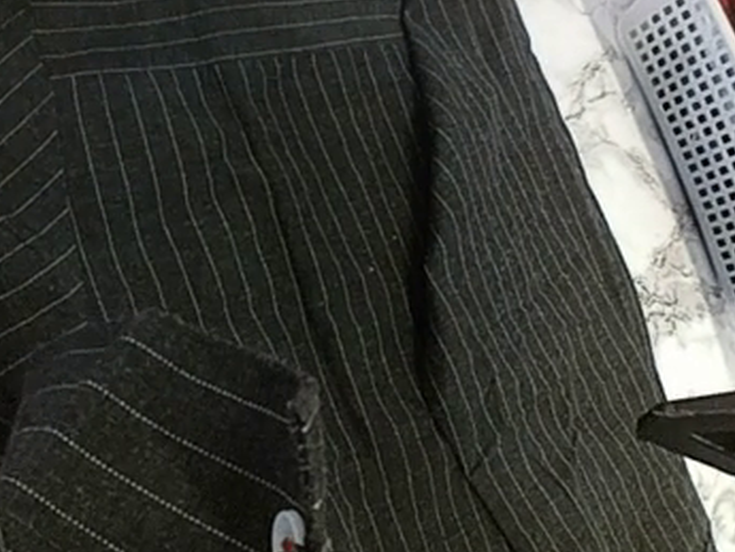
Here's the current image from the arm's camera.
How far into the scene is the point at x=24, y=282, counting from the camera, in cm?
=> Approximately 22.6 cm
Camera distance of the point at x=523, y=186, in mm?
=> Approximately 398 mm
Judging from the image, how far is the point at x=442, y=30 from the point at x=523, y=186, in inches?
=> Approximately 3.9 in
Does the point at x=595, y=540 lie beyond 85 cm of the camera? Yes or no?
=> No
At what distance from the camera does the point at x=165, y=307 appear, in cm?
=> Approximately 26.2 cm
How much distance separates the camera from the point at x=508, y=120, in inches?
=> Approximately 15.9 in
